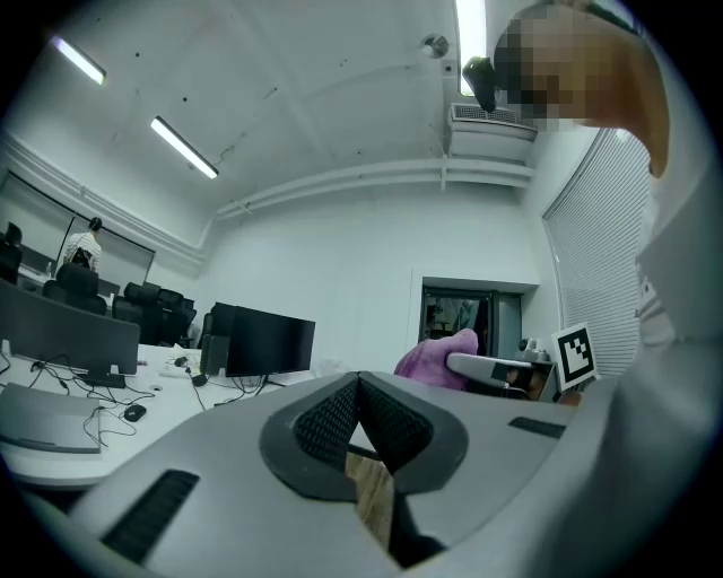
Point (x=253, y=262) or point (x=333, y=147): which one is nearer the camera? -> point (x=333, y=147)
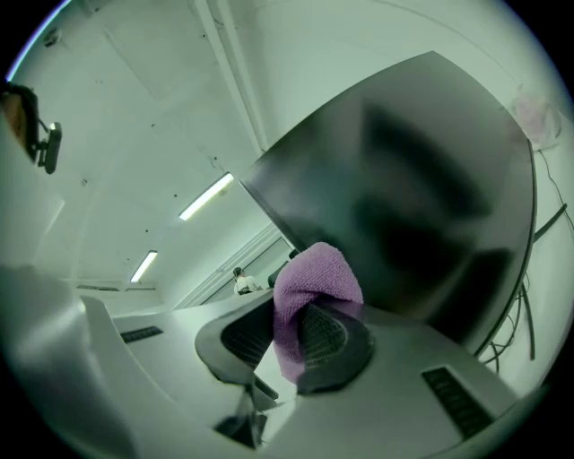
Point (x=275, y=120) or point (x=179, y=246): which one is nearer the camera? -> point (x=275, y=120)
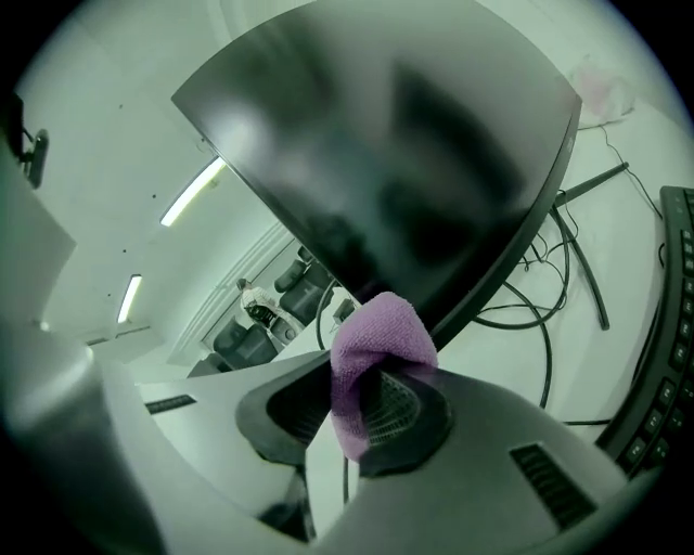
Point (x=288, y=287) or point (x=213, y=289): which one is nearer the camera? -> point (x=288, y=287)
